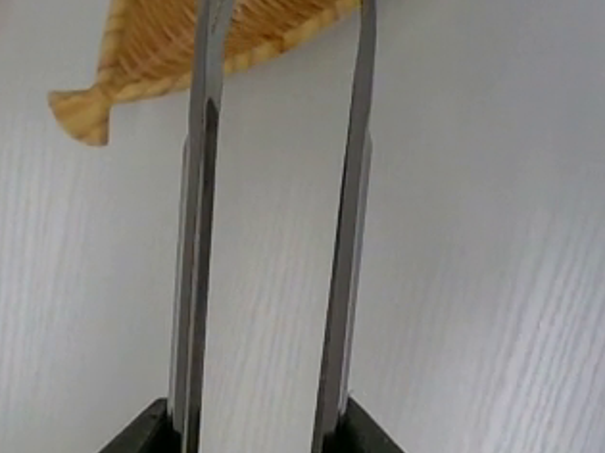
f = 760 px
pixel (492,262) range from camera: 32.3 cm
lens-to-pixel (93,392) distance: 36.5 cm
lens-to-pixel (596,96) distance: 31.4 cm
